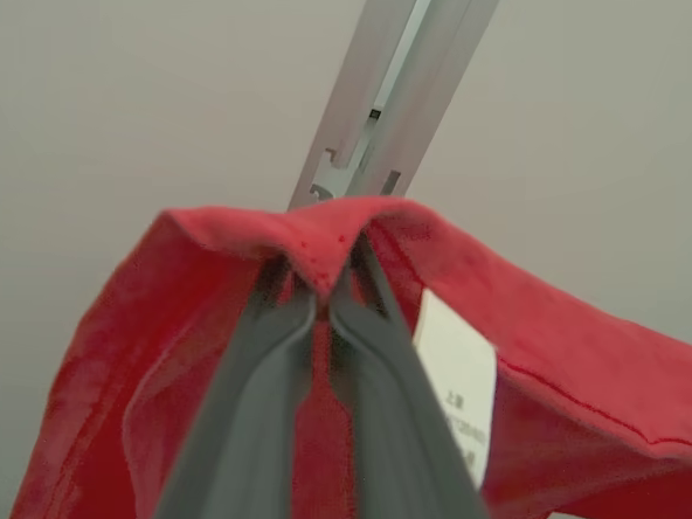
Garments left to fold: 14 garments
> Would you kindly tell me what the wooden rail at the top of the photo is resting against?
The rail looks metal, not wooden.
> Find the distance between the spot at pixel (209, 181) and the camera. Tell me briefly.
It's 37 centimeters away.
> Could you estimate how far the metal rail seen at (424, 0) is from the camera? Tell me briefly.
Its depth is about 33 centimeters.
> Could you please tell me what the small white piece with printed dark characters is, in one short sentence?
It is a fabric label or tag.
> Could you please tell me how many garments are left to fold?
14 garments
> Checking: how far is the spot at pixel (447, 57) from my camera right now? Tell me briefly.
35 centimeters.
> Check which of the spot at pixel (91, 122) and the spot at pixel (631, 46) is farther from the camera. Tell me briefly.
Probably the spot at pixel (631, 46).
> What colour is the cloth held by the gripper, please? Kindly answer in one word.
Red
